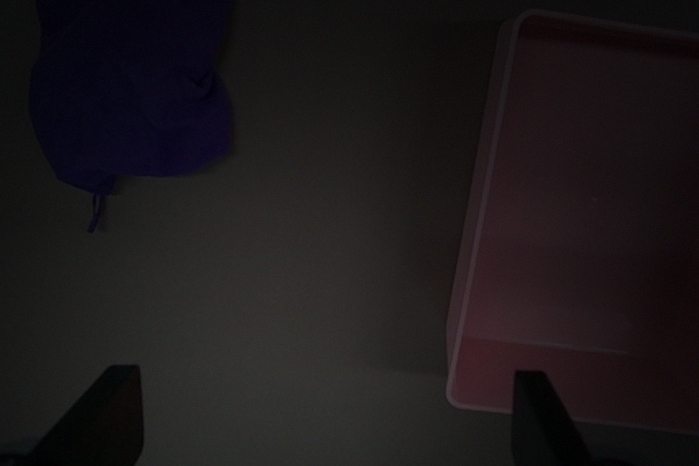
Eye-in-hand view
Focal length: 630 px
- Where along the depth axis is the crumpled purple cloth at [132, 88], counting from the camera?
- 52.0 cm.
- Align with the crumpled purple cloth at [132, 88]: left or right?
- Left.
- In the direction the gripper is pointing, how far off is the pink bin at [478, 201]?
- 32.9 cm.
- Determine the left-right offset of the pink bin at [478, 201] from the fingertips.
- 9.4 cm to the right.
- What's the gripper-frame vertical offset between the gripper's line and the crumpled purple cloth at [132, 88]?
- 7.1 cm up.
